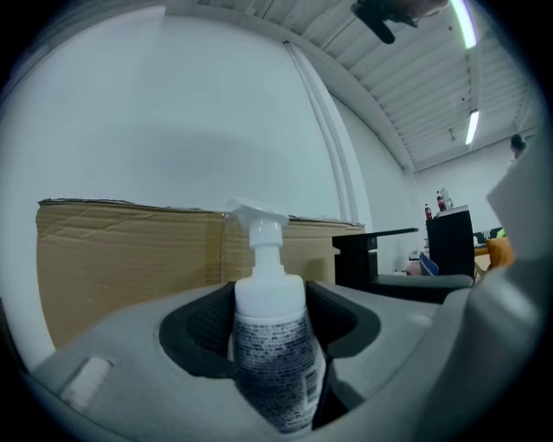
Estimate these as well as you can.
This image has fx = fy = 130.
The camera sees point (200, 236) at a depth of 12.6 centimeters.
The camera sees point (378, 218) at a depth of 89.7 centimeters.
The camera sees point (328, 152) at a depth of 34.0 centimeters.
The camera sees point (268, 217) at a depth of 8.9 centimeters.
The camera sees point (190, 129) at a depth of 16.9 centimeters.
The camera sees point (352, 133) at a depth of 100.3 centimeters.
